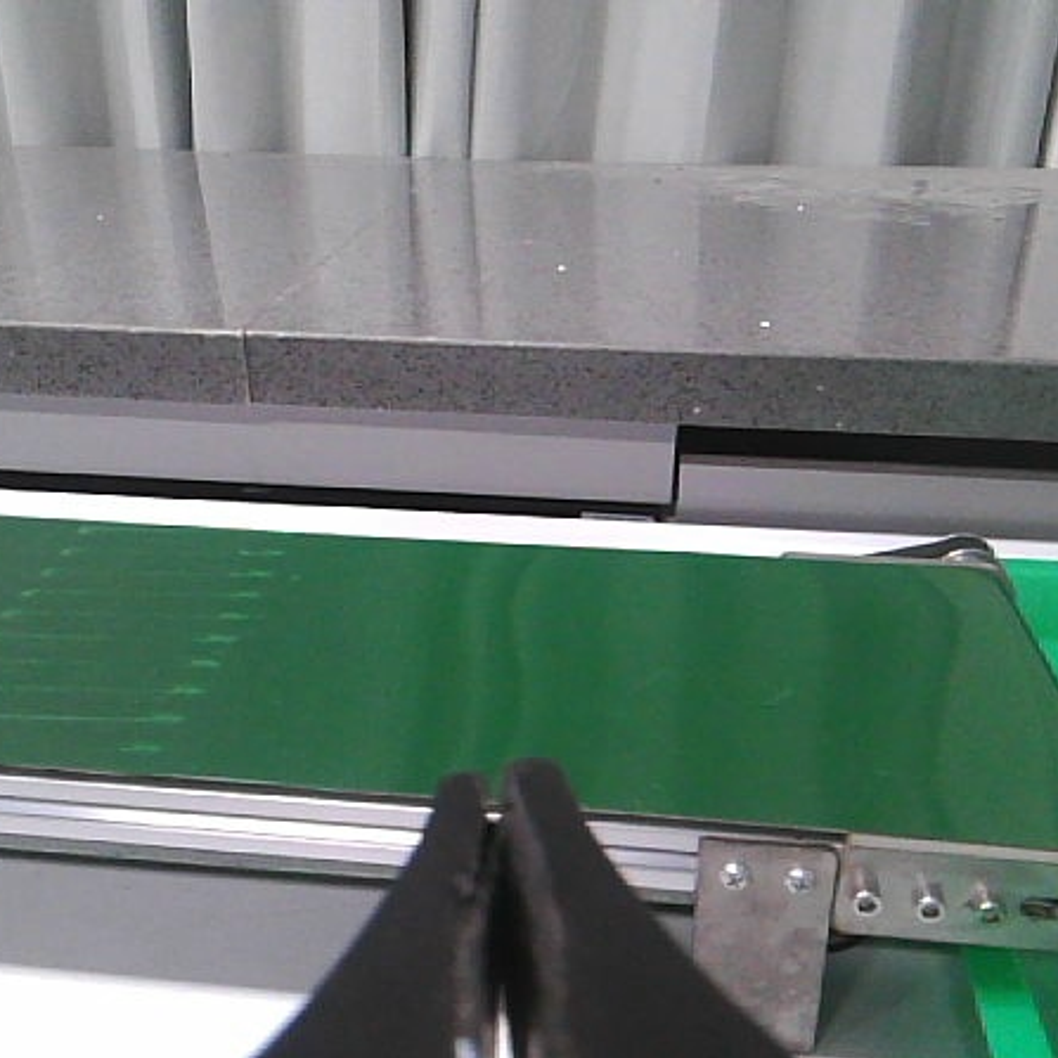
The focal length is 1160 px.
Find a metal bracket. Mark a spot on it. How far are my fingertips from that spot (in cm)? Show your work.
Where the fingertips would meet: pixel (517, 860), depth ≈ 11.7 cm
Metal bracket: pixel (765, 893), depth ≈ 29.6 cm
Ahead = object depth - fingertip depth = 29.6 - 11.7 = 17.9 cm
Right of the fingertips ≈ 6.7 cm
Down from the fingertips ≈ 5.7 cm
Total distance = √(ahead² + right² + down²) = √(17.9² + 6.7² + 5.7²) = 19.9 cm
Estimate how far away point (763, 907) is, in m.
0.298
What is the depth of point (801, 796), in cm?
30.5
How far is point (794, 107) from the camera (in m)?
1.072
